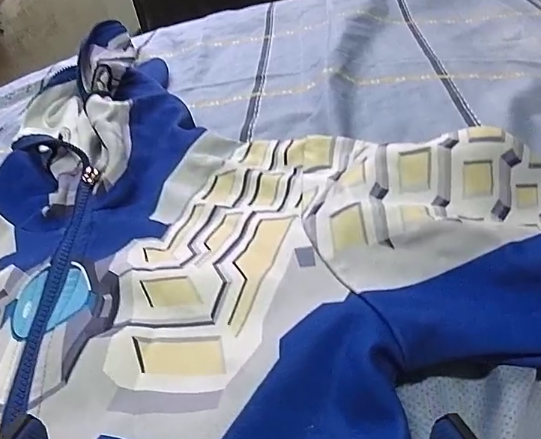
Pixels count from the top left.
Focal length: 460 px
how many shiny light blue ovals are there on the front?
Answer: there's just one light blue oval.
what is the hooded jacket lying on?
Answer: the hooded jacket is lying on a light blue striped sheet.
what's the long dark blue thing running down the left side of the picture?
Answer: a zipper
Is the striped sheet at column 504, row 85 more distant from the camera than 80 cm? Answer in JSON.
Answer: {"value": false}
